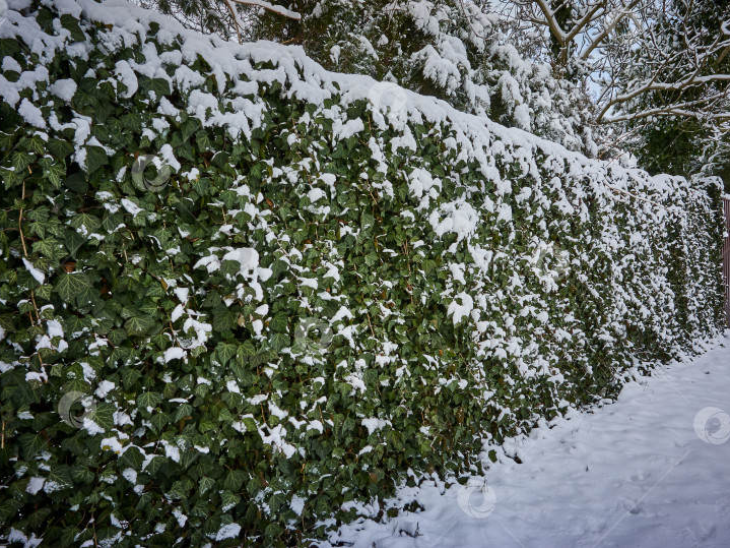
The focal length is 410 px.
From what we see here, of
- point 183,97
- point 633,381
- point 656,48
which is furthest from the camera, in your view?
point 656,48

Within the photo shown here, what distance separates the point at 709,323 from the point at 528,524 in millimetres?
6821

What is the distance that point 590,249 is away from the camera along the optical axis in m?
4.38

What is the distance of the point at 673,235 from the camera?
19.9 ft

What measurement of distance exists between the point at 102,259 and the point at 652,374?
20.6ft

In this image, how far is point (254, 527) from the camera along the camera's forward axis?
2.04m

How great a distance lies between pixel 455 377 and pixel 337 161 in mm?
1689

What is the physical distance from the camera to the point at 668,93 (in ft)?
30.4

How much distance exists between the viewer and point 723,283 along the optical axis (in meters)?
7.56

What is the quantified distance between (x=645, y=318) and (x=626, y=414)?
70.4 inches

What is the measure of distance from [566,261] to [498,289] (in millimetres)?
1169

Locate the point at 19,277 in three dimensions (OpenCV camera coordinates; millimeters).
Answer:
(-1263, 11, 1518)

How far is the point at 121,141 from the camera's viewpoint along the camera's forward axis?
1.72 m

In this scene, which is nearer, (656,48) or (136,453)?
(136,453)

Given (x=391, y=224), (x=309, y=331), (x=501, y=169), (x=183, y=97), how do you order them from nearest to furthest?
(x=183, y=97) → (x=309, y=331) → (x=391, y=224) → (x=501, y=169)

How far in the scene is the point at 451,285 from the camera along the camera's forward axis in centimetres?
289

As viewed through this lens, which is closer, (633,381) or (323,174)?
(323,174)

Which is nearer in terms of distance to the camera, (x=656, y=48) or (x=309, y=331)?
(x=309, y=331)

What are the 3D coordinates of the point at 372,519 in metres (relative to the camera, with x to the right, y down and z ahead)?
(0.04, 1.47, 2.46)

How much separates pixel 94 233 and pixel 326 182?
112 cm

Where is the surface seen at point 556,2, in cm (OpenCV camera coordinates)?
(419, -592, 886)

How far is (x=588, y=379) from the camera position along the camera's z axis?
4320 mm

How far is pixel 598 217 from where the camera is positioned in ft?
14.8
